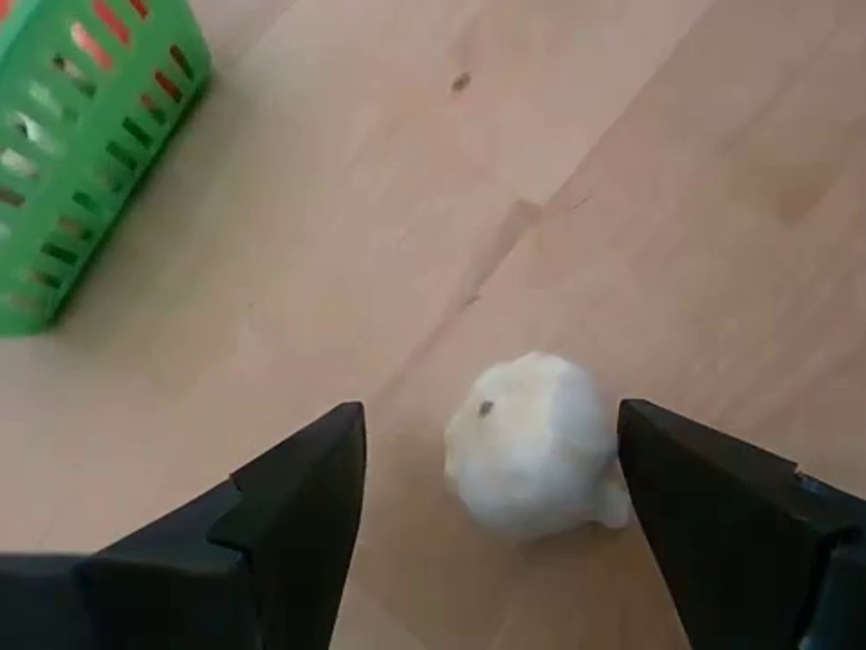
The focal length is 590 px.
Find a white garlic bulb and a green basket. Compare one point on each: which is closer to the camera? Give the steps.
White garlic bulb: pixel (533, 443), depth ≈ 9.9 cm
Green basket: pixel (24, 172), depth ≈ 12.2 cm
Depths: 9.9 < 12.2
Closer to the camera: white garlic bulb
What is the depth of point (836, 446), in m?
0.12
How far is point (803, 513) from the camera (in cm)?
6.3
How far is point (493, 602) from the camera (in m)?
0.12
